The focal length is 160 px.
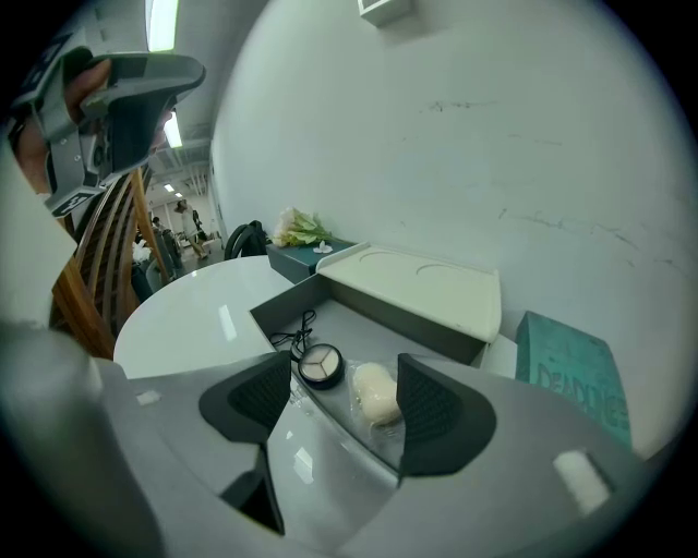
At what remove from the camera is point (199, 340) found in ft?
0.705

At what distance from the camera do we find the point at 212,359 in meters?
0.185

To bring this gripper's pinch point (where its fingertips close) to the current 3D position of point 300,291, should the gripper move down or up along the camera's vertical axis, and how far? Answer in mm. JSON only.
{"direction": "up", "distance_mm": 27}

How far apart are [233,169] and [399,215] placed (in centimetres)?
143.2

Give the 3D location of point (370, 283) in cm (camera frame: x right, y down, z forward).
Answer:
(3.2, 1.2, 20.9)

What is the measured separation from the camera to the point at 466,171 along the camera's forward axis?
0.175 m

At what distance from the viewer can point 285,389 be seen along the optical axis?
0.263ft

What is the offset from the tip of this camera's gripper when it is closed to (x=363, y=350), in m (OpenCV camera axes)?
(0.029, 0.040, 0.083)

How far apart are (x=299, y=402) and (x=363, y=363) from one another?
81 mm

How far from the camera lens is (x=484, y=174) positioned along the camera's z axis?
15.9 centimetres

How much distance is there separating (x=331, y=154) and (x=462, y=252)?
344 mm

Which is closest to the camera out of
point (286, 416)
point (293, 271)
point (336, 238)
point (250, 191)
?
point (286, 416)

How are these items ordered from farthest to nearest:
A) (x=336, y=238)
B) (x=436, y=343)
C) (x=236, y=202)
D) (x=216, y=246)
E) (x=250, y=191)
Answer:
(x=216, y=246) > (x=236, y=202) > (x=250, y=191) > (x=336, y=238) > (x=436, y=343)

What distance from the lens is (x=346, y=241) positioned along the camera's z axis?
1.298 feet

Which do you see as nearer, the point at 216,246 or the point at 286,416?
the point at 286,416

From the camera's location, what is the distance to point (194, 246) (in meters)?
3.090

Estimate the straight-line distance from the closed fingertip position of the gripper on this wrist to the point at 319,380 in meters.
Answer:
0.064

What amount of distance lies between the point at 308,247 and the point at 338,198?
0.137m

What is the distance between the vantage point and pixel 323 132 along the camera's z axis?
32.1cm

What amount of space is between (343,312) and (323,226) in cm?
28.3

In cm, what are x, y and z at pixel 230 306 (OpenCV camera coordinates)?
(-23.9, 6.8, 30.0)

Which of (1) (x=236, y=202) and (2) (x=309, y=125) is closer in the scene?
(2) (x=309, y=125)

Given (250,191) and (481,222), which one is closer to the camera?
(481,222)

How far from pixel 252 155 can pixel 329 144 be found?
643 millimetres

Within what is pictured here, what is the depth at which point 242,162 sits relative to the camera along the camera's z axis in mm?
822

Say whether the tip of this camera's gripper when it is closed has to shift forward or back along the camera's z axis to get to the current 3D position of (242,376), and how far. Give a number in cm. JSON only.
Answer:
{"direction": "back", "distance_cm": 5.1}

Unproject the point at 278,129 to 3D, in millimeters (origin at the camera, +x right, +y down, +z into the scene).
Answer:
(-233, -507, 441)
